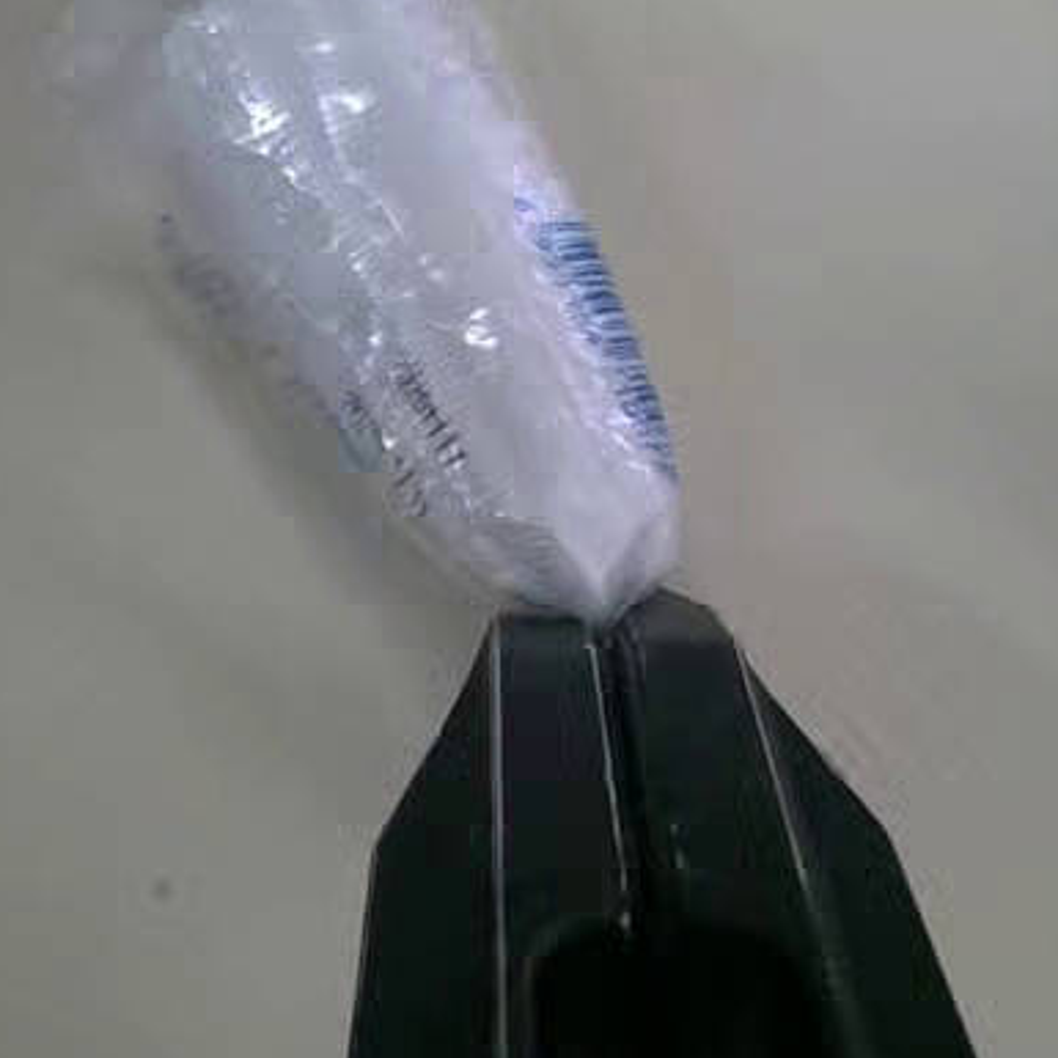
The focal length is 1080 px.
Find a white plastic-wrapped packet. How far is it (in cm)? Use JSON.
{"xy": [369, 215], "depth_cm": 10.5}
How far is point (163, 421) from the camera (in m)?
0.11
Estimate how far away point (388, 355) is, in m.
0.10
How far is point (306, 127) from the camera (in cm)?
10.9
